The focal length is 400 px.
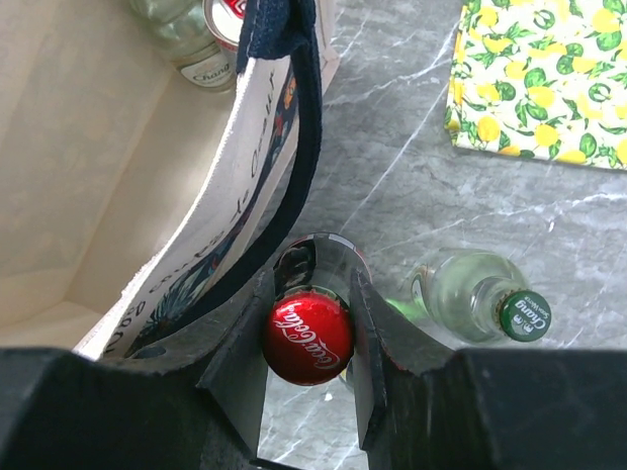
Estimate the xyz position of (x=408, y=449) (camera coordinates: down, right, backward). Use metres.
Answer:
(0.016, 0.007, -0.029)

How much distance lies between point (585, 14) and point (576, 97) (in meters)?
0.077

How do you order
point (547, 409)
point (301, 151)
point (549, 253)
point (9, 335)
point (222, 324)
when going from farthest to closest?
point (549, 253) > point (9, 335) > point (301, 151) > point (222, 324) > point (547, 409)

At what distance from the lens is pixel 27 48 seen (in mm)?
227

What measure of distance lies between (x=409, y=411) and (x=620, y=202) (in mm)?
436

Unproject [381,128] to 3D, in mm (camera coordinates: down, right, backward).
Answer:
(-100, 64, -373)

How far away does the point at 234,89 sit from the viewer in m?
0.372

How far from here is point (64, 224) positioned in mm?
335

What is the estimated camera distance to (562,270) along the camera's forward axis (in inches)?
14.31

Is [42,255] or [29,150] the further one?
[42,255]

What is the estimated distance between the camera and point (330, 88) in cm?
37.5

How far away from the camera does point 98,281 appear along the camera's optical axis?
0.378 meters

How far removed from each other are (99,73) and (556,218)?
0.404 metres

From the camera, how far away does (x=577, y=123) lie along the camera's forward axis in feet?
1.149

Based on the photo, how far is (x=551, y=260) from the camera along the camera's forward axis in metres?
0.364

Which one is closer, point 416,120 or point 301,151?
point 301,151

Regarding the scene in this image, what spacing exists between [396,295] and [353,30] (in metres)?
0.255

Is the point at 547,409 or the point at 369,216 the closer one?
the point at 547,409

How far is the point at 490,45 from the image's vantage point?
359mm

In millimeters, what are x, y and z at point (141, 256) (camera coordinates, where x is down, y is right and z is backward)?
(20, -163, -381)

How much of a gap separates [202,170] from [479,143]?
255 mm

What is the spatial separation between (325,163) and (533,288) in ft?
0.749

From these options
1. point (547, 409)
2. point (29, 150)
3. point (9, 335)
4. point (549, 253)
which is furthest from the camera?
point (549, 253)
